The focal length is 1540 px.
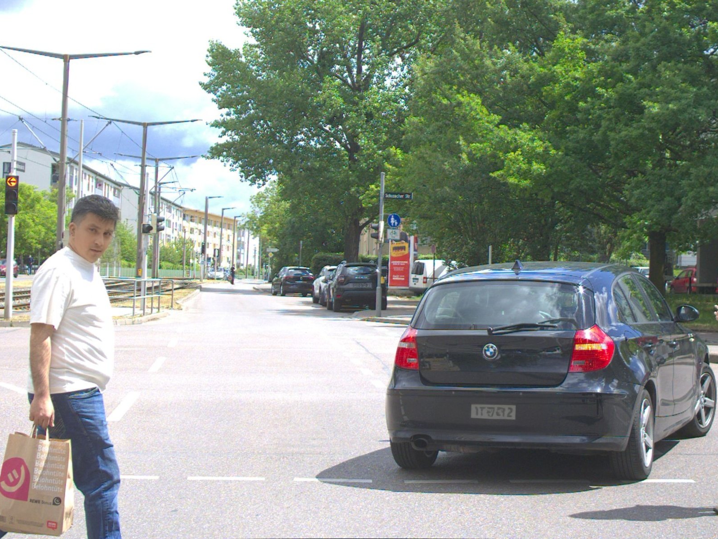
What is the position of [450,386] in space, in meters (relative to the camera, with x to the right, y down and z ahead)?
(0.57, 0.72, 9.56)

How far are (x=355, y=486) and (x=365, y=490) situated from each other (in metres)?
0.20

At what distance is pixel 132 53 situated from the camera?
61.5m

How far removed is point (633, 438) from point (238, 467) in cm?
286

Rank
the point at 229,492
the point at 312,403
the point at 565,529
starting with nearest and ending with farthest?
the point at 565,529 < the point at 229,492 < the point at 312,403

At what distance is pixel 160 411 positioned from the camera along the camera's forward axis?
14230 mm

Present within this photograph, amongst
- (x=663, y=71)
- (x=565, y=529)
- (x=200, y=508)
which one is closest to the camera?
(x=565, y=529)

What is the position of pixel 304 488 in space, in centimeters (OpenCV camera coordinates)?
(-35, 139, 982)

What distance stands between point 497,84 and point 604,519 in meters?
42.5

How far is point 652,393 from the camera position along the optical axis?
31.6 feet

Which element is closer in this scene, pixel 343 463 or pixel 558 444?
pixel 558 444

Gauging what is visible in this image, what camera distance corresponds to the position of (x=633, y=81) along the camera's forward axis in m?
43.1

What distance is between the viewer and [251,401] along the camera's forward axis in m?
15.5

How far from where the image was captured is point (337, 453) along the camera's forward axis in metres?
11.6

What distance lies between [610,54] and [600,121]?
446 cm

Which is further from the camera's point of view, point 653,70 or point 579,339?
point 653,70

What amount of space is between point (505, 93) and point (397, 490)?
126 feet

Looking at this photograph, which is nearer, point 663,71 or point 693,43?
point 693,43

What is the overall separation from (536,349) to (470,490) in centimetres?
104

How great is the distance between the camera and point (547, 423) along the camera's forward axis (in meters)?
9.33

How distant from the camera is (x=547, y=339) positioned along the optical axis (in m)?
9.43

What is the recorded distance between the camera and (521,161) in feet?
139

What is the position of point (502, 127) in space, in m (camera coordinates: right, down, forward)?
(4.05, -3.98, 43.47)
